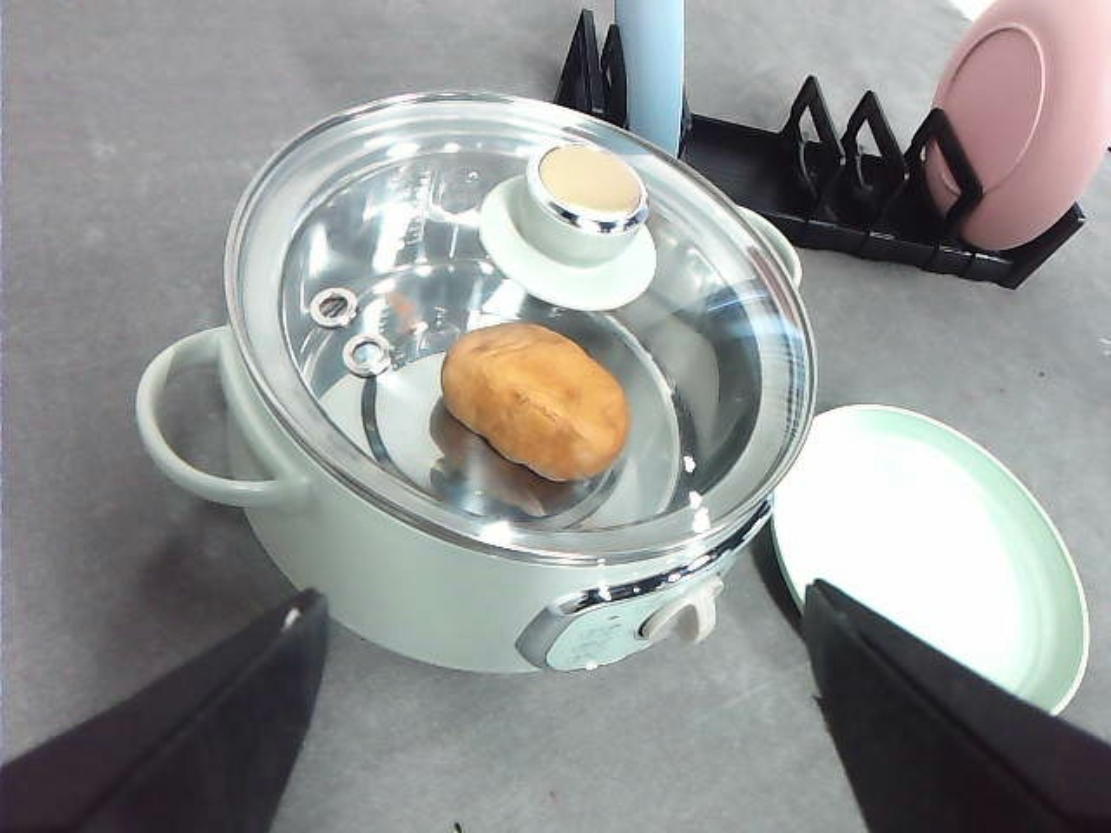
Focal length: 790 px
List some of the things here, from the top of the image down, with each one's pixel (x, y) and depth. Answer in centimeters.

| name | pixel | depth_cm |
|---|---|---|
| pink plate | [1026, 91] | 55.7 |
| black dish rack | [856, 193] | 65.1 |
| glass pot lid | [356, 255] | 37.4 |
| brown bread roll | [530, 391] | 34.7 |
| light green plate | [898, 509] | 50.4 |

